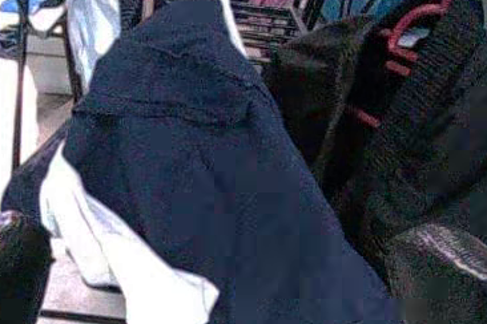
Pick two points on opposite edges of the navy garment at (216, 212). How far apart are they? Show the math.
Actual span ~ 11.2 cm
Edges: (154, 249), (303, 162)
Span in pixels = sqrt((303 - 154)**2 + (249 - 162)**2) = 173 px
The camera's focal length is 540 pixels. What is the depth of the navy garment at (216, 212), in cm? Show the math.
Distance = focal length * actual span / span in pixels = 540 * 11.2 / 173 = 35.0 cm
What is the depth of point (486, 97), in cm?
32.9
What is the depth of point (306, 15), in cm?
116.1
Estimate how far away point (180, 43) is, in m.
0.316
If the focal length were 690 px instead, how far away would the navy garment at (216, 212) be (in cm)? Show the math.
Distance = focal length * actual span / span in pixels = 690 * 11.2 / 173 = 44.7 cm
